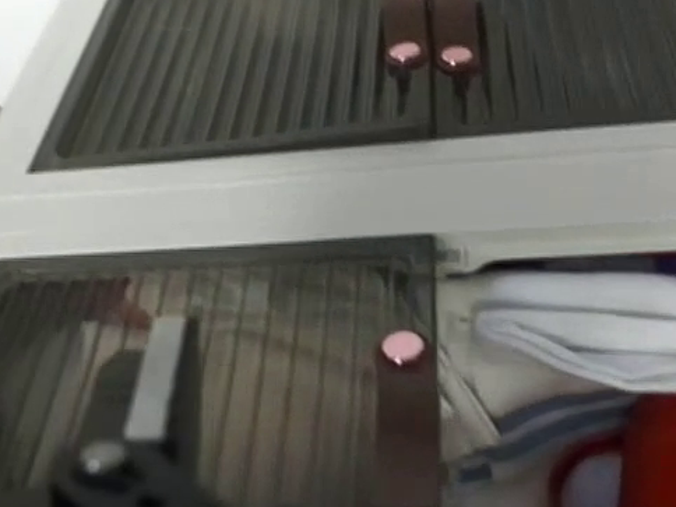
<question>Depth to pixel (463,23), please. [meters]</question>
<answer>About 0.520 meters.</answer>
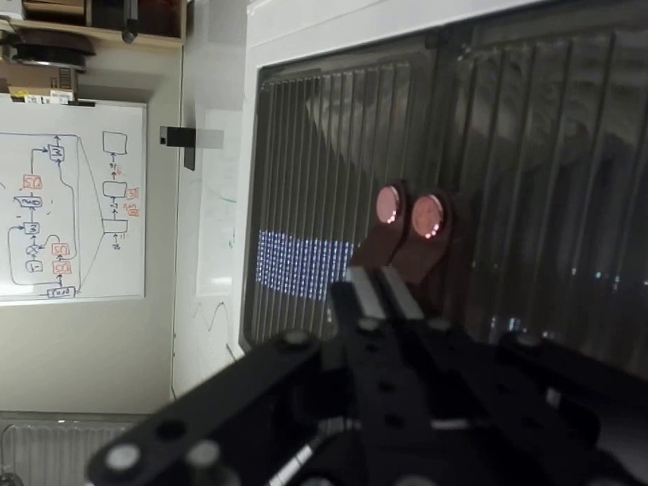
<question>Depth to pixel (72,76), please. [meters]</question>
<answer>About 2.048 meters.</answer>
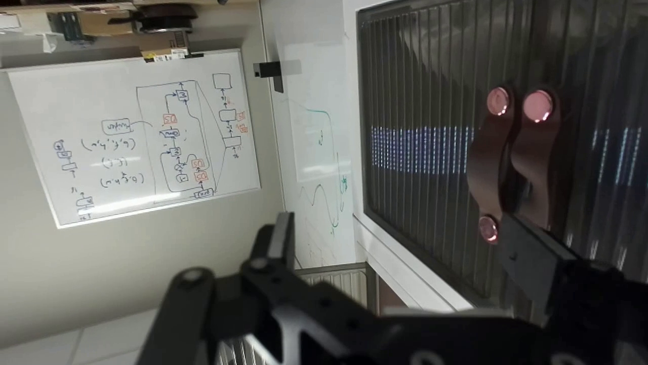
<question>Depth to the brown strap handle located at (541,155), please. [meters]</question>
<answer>About 0.169 meters.</answer>
